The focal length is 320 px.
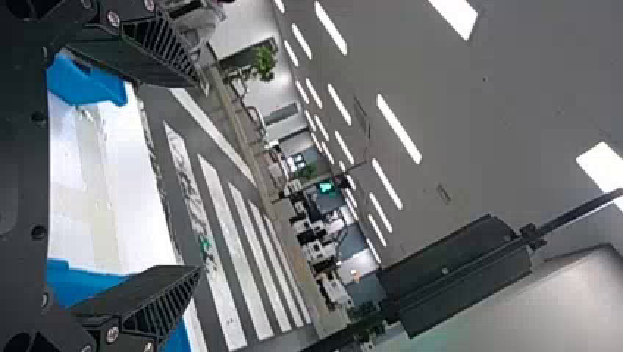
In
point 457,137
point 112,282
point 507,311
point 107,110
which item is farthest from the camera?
point 457,137

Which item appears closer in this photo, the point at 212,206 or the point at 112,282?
the point at 112,282

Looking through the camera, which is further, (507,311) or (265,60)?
(265,60)

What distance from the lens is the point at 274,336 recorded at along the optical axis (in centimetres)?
351.3

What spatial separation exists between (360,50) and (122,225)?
482.1cm

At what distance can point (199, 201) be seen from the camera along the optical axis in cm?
319.8

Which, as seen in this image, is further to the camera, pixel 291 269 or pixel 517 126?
pixel 291 269

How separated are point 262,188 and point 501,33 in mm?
5605

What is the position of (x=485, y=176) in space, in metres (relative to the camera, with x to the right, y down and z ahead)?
(1.723, 0.022, 3.237)

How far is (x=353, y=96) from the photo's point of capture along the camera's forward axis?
6152 millimetres

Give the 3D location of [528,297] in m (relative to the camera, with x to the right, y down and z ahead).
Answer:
(1.365, 0.792, 2.040)

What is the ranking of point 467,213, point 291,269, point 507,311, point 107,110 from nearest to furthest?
point 107,110 → point 507,311 → point 467,213 → point 291,269

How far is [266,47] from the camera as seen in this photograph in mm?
8025

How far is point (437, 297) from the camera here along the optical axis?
1.519 metres

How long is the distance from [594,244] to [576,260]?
0.271 m

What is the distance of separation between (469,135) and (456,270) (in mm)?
2075

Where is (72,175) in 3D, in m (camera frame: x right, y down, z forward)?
(-0.342, 0.001, 0.443)

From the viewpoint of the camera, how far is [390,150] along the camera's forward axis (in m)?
5.646

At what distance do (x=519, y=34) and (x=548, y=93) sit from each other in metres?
0.442

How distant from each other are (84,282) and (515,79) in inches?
108.57

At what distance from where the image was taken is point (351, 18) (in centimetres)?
460.5

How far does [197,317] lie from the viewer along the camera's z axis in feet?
7.013

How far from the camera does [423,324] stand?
5.056ft
